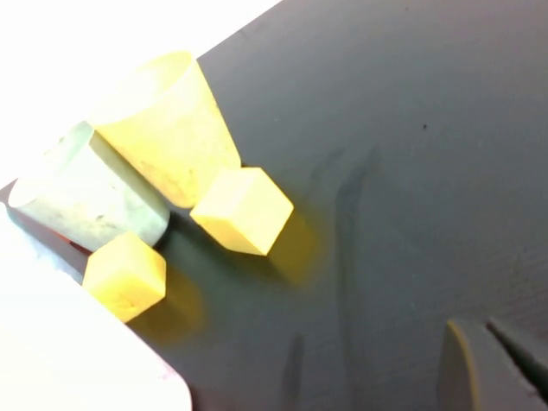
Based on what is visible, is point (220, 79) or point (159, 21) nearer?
point (220, 79)

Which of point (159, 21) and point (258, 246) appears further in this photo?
point (159, 21)

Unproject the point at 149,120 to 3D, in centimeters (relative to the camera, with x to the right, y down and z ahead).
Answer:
(-5.9, -4.0, 24.6)

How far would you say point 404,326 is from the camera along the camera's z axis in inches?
7.15

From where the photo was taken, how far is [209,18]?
1.839ft

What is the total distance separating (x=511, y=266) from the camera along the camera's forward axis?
173 mm

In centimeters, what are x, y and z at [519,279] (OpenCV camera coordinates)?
(7.8, 2.4, 16.9)

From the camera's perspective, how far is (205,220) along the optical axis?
9.65 inches

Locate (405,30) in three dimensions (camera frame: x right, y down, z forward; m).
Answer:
(0.073, -0.097, 0.295)

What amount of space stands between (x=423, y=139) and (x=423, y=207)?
1.55 inches

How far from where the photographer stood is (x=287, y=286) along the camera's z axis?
8.88 inches

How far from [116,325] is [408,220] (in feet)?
0.398

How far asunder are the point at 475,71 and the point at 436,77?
0.019 metres

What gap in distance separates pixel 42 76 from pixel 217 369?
55.1cm

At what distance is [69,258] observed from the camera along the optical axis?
370mm

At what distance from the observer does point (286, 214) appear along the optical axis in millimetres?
252

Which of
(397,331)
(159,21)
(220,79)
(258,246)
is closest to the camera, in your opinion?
(397,331)

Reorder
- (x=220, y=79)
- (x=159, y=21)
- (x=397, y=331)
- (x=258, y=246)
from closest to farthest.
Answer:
(x=397, y=331) < (x=258, y=246) < (x=220, y=79) < (x=159, y=21)

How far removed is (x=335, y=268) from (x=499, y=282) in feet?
0.213

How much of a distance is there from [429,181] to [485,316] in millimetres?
66

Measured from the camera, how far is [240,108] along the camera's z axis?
35.6cm

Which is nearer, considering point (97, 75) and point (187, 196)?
point (187, 196)

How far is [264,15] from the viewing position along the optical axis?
44.3 cm
